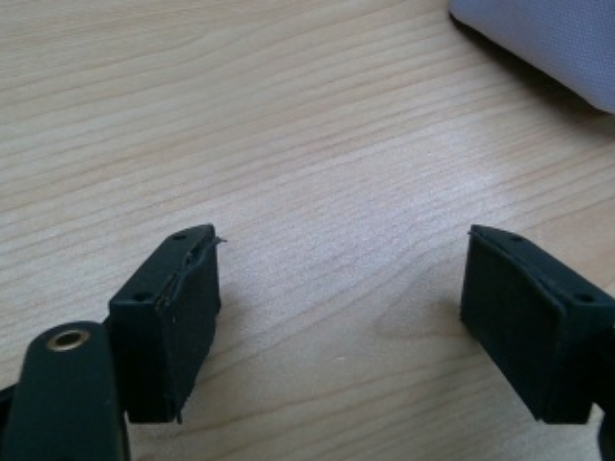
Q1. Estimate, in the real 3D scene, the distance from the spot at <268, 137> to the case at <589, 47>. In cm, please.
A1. 9.9 centimeters.

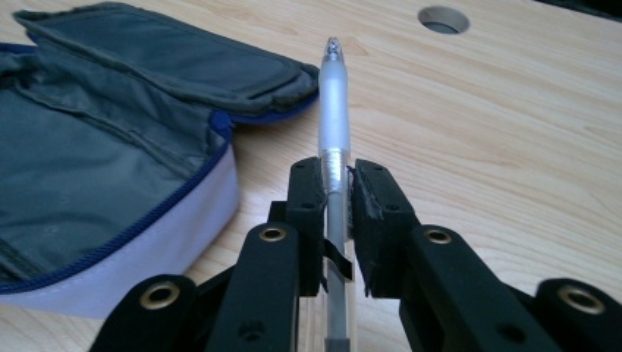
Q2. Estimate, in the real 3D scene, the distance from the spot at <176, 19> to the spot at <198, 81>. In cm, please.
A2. 12.3 centimeters.

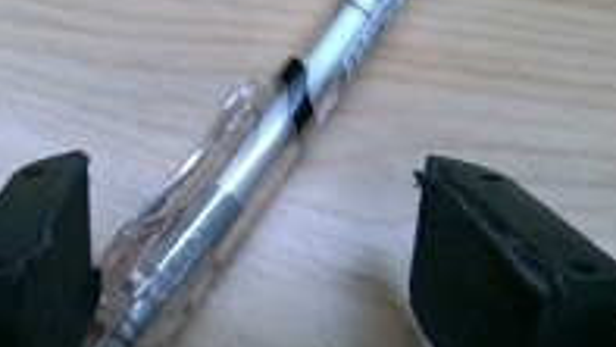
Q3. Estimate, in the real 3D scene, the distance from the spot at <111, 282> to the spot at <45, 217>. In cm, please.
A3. 2.8 centimeters.

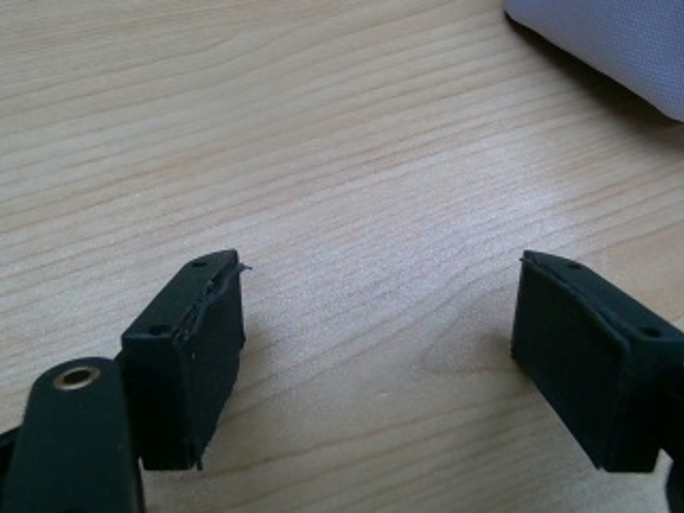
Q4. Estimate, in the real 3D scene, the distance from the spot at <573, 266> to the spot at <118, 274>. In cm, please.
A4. 10.2 centimeters.

